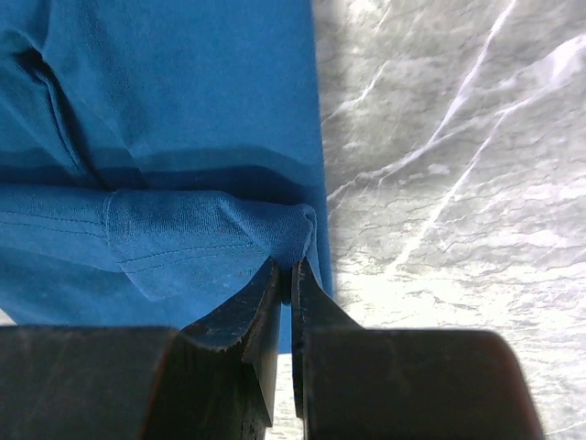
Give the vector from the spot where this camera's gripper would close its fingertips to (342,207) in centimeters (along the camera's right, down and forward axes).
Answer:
(2.6, -2.4, 2.4)

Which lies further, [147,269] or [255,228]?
[147,269]

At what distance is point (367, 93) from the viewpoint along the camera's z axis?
13.6 cm

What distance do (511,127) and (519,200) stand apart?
0.124 ft

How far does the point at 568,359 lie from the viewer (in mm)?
236

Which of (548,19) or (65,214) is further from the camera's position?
(65,214)

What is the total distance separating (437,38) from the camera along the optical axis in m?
0.122

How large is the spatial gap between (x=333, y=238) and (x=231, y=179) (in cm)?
6.1

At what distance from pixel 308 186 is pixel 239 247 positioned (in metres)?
0.040

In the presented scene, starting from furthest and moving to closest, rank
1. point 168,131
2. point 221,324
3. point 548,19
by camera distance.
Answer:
point 168,131
point 548,19
point 221,324

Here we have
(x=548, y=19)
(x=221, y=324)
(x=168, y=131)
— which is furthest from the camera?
(x=168, y=131)

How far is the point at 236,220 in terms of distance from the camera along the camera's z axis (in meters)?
0.139

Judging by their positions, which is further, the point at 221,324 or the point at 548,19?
the point at 548,19

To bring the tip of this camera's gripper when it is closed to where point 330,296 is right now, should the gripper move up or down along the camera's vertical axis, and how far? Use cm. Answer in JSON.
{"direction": "down", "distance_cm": 2.7}

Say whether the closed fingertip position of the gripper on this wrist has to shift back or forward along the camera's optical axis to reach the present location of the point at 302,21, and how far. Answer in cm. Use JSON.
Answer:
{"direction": "back", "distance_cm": 3.1}

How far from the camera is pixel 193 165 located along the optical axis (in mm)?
157

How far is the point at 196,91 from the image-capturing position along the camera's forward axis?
134 mm

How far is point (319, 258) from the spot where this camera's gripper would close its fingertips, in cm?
4.3

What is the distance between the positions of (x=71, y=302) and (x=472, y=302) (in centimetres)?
23.9

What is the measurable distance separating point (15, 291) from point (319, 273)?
182 mm

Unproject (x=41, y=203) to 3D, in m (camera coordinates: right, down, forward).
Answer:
(-0.115, -0.006, 0.159)

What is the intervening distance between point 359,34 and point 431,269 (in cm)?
12.5

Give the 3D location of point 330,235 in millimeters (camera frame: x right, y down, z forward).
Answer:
(15, 9, 185)

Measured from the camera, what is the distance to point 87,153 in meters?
0.160

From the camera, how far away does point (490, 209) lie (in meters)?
0.165

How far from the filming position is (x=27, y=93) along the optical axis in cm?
14.0

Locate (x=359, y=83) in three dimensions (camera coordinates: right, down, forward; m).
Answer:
(0.022, -0.050, 0.134)
